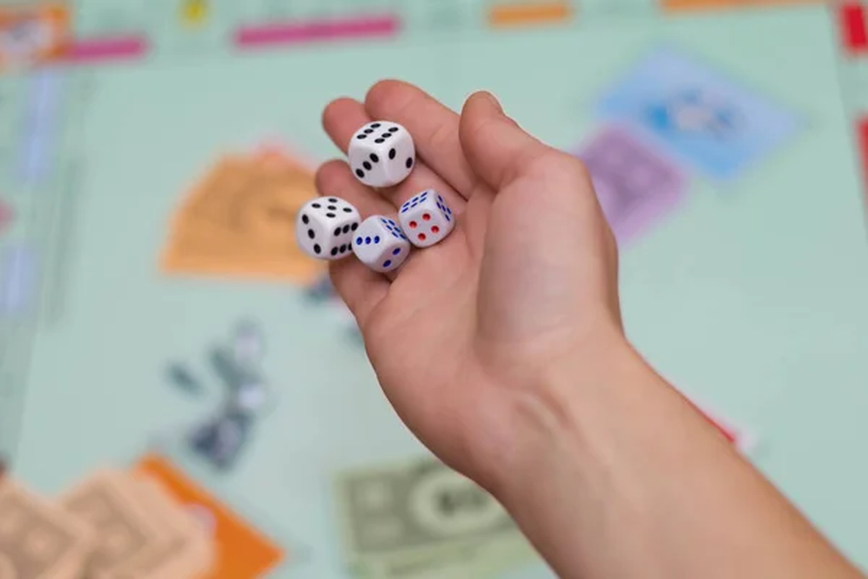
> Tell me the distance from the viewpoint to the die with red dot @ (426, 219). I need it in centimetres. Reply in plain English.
Roughly 45.0 cm.
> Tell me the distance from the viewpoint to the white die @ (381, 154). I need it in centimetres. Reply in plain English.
Roughly 46.0 cm.
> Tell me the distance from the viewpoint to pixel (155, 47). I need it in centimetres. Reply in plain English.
Roughly 65.7 cm.
